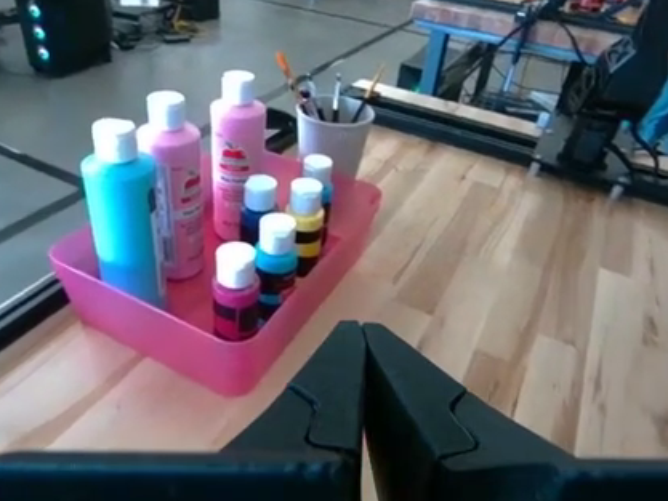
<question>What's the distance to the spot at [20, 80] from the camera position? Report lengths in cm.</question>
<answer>Approx. 309.5 cm</answer>
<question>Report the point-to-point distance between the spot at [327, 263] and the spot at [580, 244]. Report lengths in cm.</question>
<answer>Approx. 33.3 cm</answer>
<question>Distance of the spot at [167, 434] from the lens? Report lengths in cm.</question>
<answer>Approx. 34.2 cm</answer>
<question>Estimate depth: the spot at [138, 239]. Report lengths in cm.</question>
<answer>Approx. 36.9 cm</answer>
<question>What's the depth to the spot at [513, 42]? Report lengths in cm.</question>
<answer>Approx. 167.5 cm</answer>
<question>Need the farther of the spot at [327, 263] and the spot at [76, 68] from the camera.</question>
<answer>The spot at [76, 68]</answer>
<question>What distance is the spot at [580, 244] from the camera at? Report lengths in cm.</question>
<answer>Approx. 59.8 cm</answer>
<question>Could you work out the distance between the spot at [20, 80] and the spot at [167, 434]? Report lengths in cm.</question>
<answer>Approx. 349.3 cm</answer>
